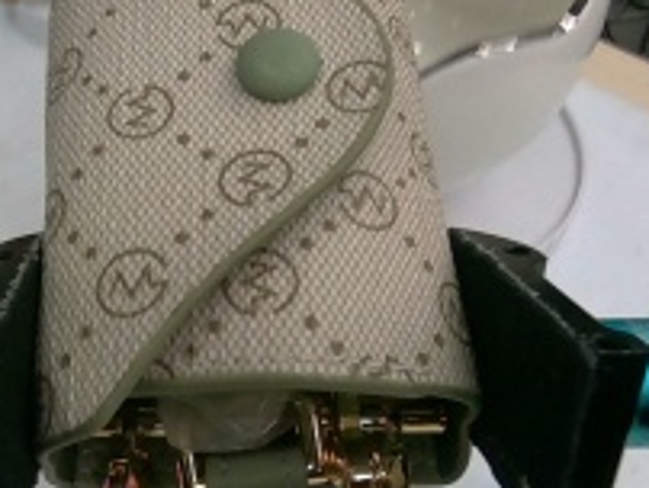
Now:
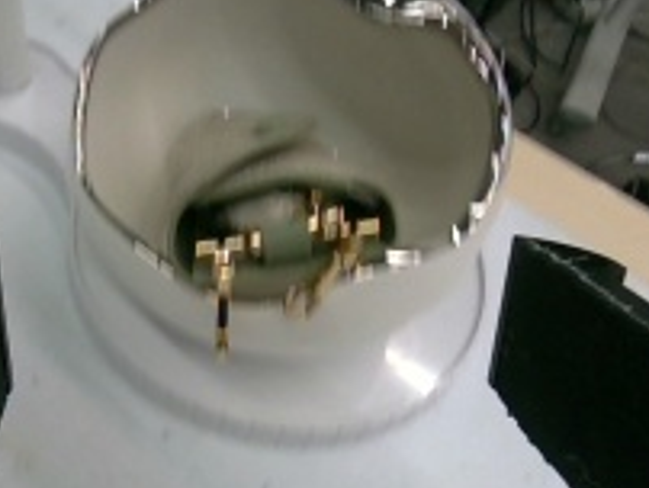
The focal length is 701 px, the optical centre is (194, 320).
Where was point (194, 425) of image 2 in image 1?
hidden
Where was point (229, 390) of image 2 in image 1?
hidden
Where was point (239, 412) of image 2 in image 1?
hidden
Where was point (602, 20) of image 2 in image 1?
out of view
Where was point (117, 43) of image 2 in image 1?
out of view
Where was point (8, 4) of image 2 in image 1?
out of view
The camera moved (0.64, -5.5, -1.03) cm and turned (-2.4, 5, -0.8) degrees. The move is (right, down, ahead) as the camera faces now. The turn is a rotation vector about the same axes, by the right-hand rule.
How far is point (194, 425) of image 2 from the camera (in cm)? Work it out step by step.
Match in image 1: hidden, so can't triangulate
Depth: about 24.3 cm
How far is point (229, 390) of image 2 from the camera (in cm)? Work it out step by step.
Match in image 1: hidden, so can't triangulate
Depth: about 23.8 cm
